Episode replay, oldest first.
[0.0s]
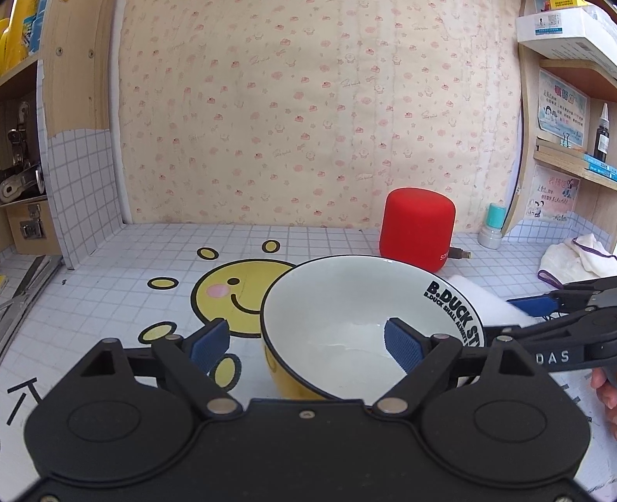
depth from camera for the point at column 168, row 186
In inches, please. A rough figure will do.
14
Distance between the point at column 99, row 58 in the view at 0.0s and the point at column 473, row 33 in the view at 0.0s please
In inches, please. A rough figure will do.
19
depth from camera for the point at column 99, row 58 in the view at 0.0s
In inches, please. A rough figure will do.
10
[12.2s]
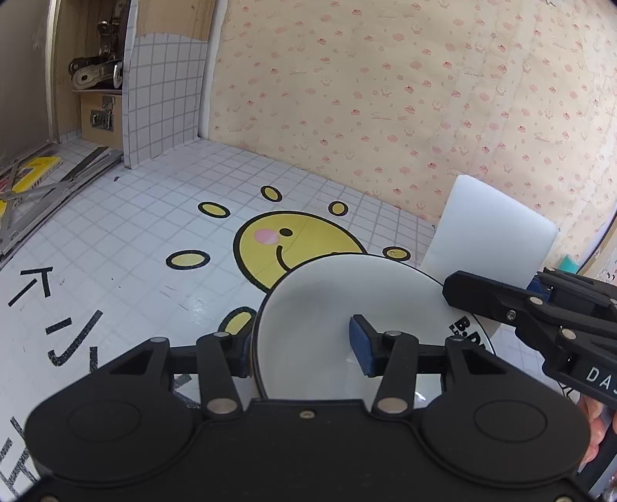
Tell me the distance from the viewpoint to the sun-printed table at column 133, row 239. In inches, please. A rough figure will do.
8
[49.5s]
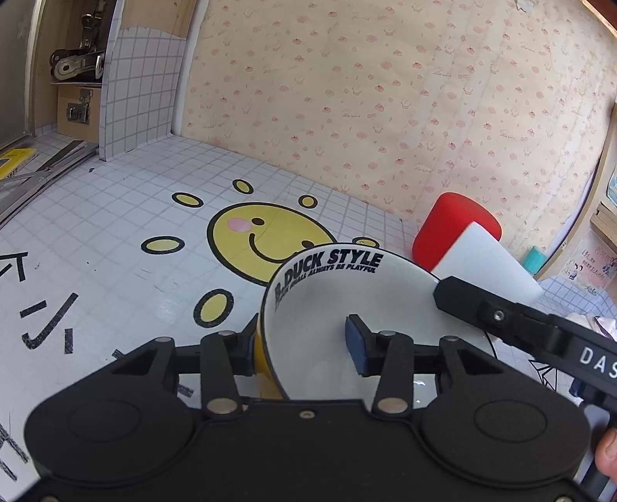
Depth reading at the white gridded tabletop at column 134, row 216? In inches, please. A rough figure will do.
8
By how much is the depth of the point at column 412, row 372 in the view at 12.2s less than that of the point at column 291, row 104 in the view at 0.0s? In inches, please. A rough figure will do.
9
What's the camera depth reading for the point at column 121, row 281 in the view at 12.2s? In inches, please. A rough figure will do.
7
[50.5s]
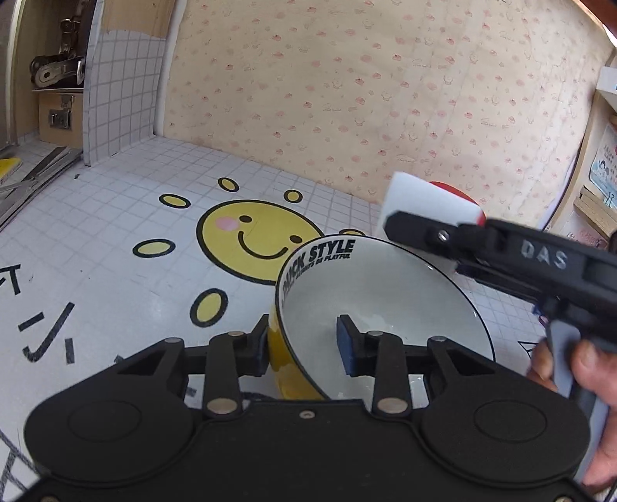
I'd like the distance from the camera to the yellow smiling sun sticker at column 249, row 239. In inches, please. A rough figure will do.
10
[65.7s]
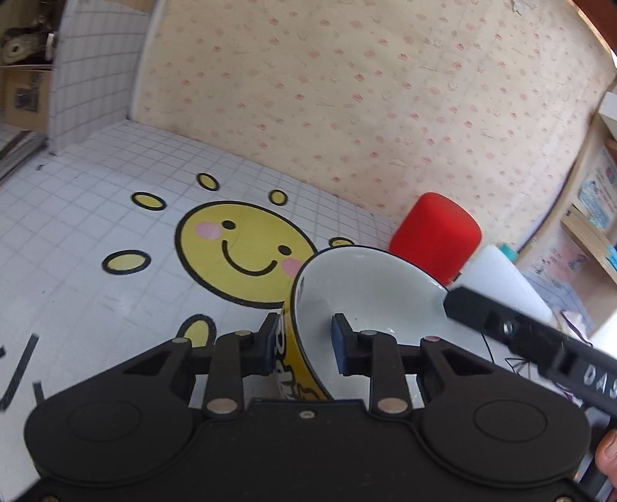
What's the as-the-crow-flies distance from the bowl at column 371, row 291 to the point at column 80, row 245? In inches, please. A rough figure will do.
7
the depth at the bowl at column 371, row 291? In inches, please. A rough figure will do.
6
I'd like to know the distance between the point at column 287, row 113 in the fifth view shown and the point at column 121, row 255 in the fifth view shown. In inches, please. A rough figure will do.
9
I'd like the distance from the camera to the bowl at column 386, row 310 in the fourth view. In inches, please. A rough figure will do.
6
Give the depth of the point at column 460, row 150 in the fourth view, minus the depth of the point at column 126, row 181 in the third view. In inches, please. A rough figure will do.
3
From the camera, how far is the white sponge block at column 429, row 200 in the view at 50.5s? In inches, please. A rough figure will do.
6
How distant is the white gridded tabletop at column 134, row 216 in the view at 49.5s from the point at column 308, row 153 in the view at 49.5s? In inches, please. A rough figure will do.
9
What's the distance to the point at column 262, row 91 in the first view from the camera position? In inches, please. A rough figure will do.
12
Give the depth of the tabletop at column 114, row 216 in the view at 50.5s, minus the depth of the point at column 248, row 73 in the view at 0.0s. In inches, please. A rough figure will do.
-3
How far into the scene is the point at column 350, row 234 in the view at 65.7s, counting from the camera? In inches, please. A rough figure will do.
12
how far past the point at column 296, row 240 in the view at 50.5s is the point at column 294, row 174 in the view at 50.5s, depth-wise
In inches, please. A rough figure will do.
5
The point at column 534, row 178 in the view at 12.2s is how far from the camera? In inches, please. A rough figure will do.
10
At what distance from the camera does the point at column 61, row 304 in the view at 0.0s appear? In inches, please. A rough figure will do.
8
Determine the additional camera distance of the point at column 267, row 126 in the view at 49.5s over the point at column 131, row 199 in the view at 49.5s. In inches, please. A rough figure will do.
5
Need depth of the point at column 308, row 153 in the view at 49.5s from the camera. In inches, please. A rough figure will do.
14
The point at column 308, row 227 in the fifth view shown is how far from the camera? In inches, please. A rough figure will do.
11
